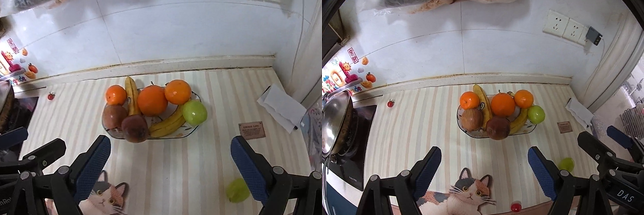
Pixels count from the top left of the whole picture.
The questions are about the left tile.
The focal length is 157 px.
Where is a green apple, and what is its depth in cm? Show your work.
Pixel: (194, 112)
Endpoints: (188, 101), (200, 123)
Size in pixels = √((200 − 188)² + (123 − 101)²) = 25 px
Real size ≈ 5.9 cm
Depth = focal length × real size ÷ size in pixels = 157 × 5.9 ÷ 25 = 37.1 cm
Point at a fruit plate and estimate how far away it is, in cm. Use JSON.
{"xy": [188, 132], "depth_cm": 37.7}
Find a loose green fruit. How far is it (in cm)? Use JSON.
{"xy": [237, 189], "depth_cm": 26.0}
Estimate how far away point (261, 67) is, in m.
0.501
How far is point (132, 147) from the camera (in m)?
0.383
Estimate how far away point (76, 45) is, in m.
0.439
